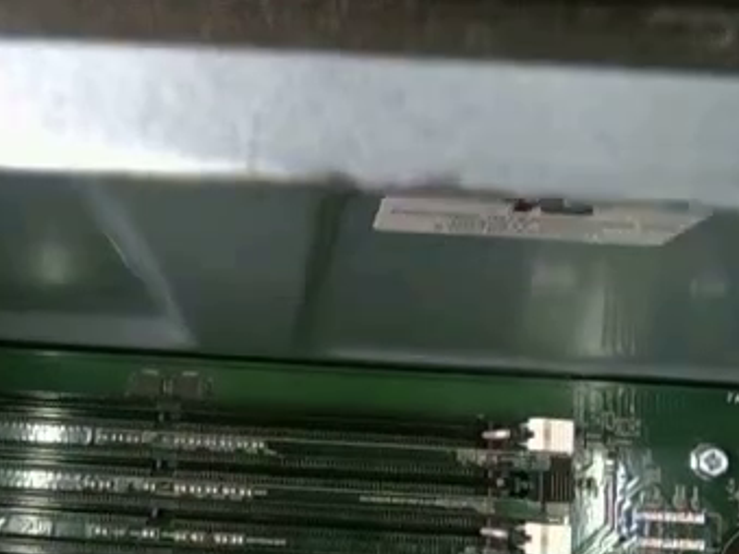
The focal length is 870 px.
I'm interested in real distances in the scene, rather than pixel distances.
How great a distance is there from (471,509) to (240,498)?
0.161 feet

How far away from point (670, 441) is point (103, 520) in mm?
124

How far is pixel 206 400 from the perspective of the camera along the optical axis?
0.183m

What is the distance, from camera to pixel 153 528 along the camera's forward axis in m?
0.176

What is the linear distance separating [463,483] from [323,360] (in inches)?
1.55

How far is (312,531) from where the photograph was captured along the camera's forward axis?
7.07 inches

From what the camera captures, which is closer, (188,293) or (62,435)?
(188,293)

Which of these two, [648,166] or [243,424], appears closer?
[648,166]

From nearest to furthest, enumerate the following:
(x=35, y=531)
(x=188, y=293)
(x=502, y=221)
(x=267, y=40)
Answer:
(x=267, y=40)
(x=502, y=221)
(x=188, y=293)
(x=35, y=531)

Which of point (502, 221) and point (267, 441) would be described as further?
point (267, 441)

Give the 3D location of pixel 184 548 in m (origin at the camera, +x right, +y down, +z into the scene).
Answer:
(-0.039, 0.058, 0.176)

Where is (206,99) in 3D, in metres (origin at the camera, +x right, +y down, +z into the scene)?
(-0.008, -0.009, 0.042)

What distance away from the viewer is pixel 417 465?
0.185 metres

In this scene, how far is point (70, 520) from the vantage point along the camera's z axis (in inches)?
6.89

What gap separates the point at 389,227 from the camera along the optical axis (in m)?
0.094

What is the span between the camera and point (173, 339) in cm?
16.9

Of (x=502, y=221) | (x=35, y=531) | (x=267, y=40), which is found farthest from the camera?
(x=35, y=531)

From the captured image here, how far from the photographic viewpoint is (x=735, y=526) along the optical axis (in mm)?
192

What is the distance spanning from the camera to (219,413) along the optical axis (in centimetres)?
18.2

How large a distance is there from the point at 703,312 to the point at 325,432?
8.6cm

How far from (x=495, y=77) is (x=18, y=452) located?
6.38 inches

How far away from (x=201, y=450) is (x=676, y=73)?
15.2cm

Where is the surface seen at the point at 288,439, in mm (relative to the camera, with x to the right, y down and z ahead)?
(-17, 35, 183)
